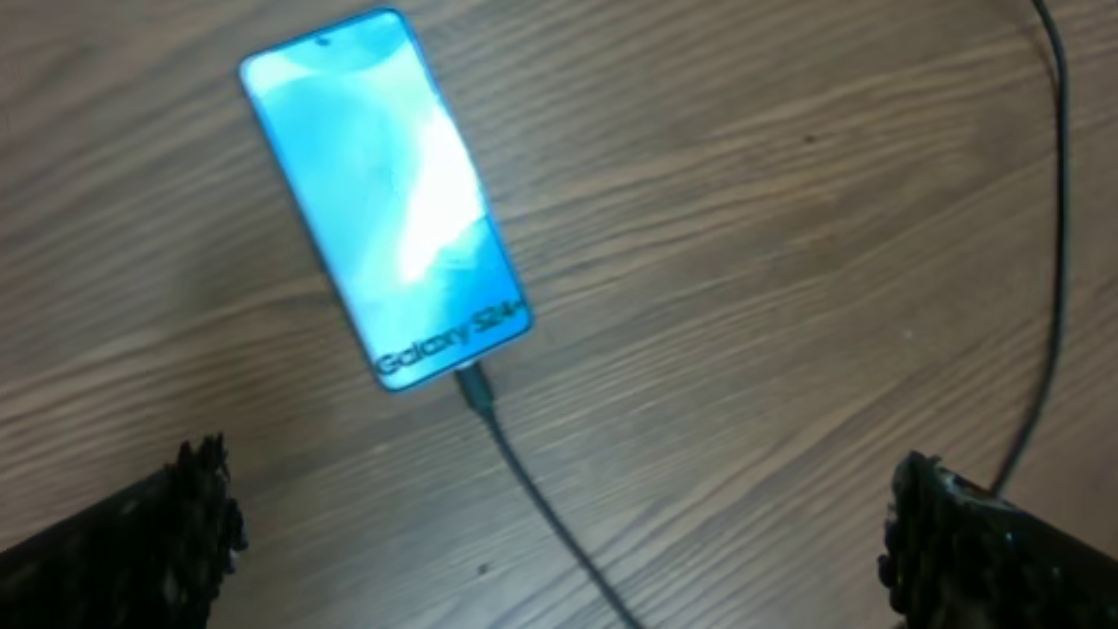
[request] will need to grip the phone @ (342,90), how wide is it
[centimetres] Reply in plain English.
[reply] The phone @ (342,90) is roughly 7.4cm across.
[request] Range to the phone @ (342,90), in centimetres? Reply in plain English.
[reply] In camera coordinates, the phone @ (342,90) has a depth of 30.3cm.
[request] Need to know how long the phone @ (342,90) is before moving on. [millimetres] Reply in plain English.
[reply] Based on the photo, the length of the phone @ (342,90) is estimated at 157mm.
